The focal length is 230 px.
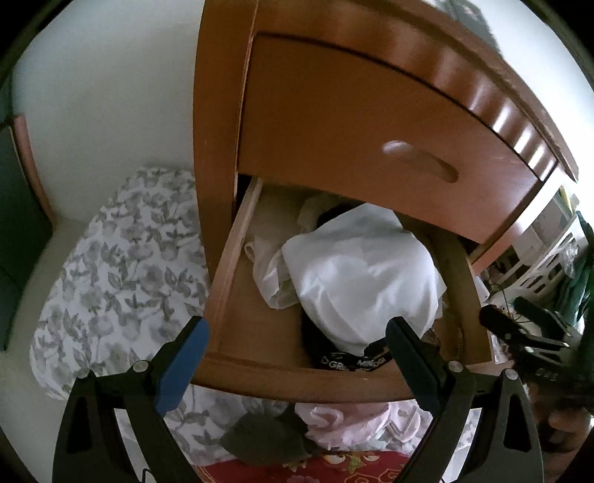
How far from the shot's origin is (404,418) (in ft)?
1.10

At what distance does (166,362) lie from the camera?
0.227ft

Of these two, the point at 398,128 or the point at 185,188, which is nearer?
the point at 398,128

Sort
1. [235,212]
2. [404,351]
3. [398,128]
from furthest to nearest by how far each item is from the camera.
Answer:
[235,212], [398,128], [404,351]

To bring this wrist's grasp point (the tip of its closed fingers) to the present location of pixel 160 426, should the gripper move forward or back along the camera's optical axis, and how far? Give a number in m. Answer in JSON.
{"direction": "back", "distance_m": 0.089}

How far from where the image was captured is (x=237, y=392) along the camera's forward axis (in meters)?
0.12

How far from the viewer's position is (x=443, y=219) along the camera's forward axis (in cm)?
24.7

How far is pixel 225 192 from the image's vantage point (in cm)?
24.0

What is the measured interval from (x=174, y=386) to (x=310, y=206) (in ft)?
0.99

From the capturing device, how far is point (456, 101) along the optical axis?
0.436 feet

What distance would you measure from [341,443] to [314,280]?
245 millimetres

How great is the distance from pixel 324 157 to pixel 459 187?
161 mm

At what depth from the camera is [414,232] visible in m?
0.40

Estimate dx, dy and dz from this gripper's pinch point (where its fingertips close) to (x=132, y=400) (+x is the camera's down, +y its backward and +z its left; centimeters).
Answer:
(1.1, 8.4, 5.2)

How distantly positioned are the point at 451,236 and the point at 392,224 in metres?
0.14

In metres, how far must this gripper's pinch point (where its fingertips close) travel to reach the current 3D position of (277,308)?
0.12

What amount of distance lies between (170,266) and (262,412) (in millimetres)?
340

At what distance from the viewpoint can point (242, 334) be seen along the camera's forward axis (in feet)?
0.72

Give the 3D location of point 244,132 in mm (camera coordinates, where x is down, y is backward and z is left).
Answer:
(-117, -190, 49)

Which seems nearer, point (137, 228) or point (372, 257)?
point (372, 257)

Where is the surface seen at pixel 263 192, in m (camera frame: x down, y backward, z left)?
(-0.101, -0.354, 0.053)

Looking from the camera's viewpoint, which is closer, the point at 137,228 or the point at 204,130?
the point at 204,130

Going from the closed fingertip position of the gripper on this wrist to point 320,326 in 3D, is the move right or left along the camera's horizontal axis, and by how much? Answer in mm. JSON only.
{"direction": "right", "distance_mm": 25}

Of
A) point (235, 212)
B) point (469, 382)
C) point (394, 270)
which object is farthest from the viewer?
point (235, 212)

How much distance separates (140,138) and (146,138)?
24mm

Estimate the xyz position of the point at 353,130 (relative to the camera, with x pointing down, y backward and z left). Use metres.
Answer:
(-0.113, -0.181, -0.052)

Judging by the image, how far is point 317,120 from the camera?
176 mm
